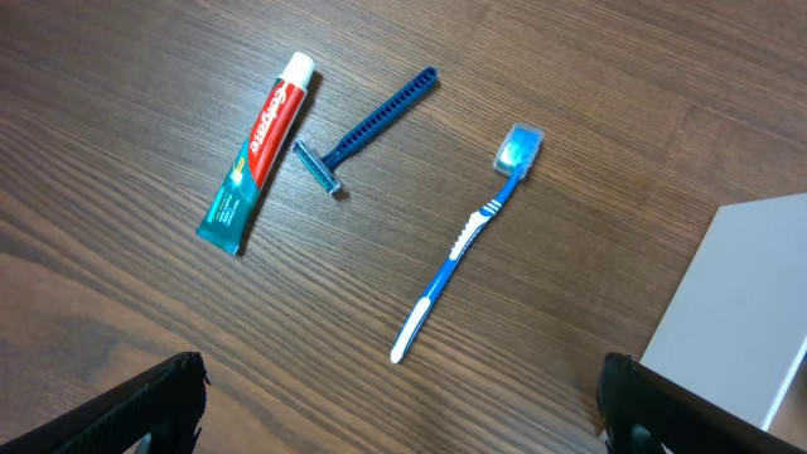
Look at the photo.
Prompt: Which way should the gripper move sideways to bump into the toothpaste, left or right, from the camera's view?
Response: left

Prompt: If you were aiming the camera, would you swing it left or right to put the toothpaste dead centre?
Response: left

